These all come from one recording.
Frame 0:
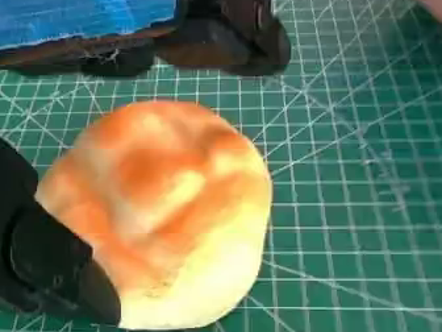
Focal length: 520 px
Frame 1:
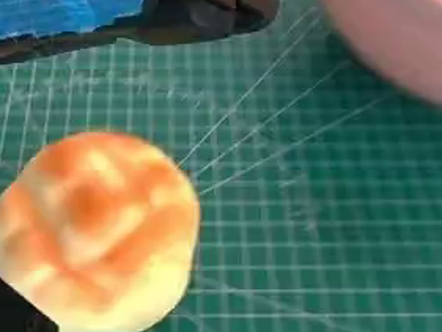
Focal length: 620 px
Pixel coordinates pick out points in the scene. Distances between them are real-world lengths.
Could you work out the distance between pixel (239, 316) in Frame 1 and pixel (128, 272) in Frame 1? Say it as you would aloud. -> Five centimetres.
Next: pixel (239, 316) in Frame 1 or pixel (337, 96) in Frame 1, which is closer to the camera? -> Pixel (239, 316) in Frame 1.
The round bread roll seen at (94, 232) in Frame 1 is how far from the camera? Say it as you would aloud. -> Twenty-one centimetres.
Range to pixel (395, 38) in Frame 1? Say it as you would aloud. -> Twenty-four centimetres.
